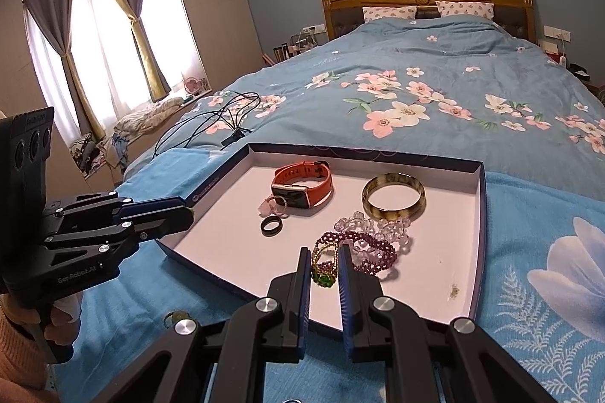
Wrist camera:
Looking at the headboard and the orange watch, what sits nearer the lens is the orange watch.
